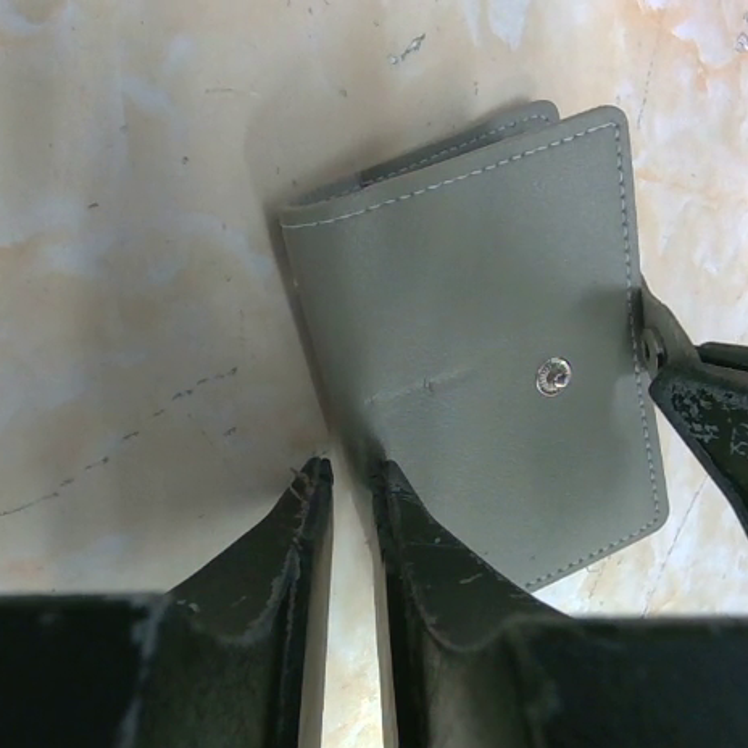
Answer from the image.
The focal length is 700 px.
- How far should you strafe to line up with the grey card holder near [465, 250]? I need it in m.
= right: 0.023
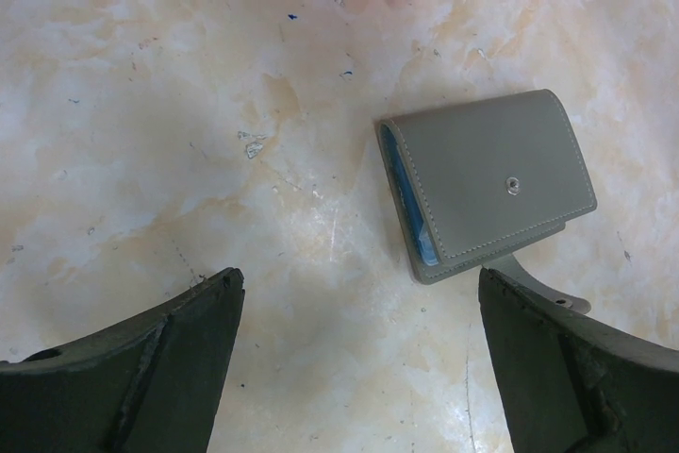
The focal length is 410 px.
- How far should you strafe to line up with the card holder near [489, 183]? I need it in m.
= right: 0.061
